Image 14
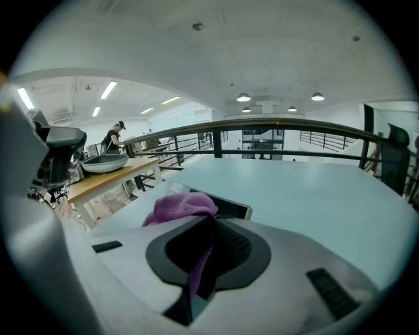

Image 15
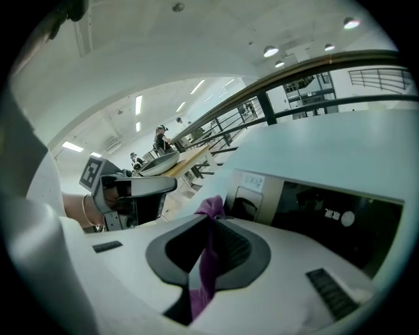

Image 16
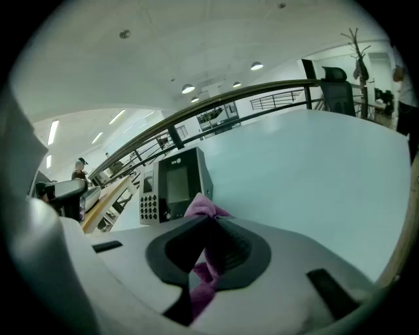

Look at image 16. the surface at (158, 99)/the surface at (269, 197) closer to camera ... the surface at (269, 197)
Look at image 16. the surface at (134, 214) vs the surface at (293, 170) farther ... the surface at (134, 214)
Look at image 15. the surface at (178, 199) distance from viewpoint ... 2082 mm
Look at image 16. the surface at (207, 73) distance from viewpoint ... 3526 mm
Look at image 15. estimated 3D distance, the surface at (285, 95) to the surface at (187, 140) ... 6291 mm
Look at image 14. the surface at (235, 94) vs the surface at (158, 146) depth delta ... 2055 mm
